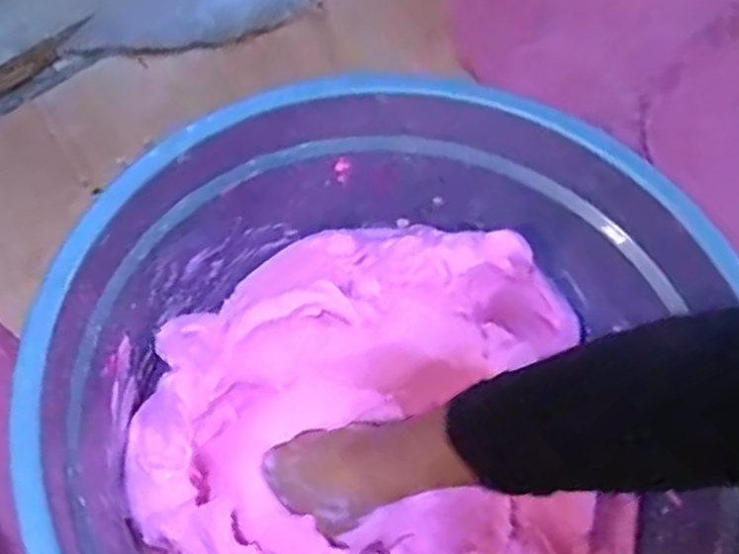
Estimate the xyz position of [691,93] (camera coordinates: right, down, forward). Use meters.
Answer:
(0.280, -0.156, 0.718)

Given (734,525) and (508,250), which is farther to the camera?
(508,250)

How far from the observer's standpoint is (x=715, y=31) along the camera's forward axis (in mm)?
748

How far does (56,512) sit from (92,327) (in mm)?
116

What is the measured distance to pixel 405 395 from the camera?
1.577 ft

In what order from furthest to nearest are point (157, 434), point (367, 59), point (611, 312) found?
point (367, 59) → point (611, 312) → point (157, 434)

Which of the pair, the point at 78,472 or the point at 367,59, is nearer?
the point at 78,472

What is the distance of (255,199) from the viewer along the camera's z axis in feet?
1.688

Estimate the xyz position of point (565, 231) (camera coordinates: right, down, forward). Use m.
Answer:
(0.128, -0.026, 0.519)

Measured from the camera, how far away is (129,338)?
1.516 ft

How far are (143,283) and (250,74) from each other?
0.290 m

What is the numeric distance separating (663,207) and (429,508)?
0.227 m

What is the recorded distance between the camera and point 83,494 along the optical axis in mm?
386

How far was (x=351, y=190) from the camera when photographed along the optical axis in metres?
0.550

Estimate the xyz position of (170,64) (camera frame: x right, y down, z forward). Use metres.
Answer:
(-0.182, -0.187, 0.686)

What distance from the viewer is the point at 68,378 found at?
0.391 m

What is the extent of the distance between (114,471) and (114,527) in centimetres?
4.1

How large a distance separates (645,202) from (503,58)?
29.6 centimetres

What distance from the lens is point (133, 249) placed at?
448 millimetres

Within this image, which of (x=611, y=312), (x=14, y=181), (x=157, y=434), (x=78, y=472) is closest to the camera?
(x=78, y=472)

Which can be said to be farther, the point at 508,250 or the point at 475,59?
the point at 475,59

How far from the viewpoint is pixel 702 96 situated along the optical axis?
717 mm
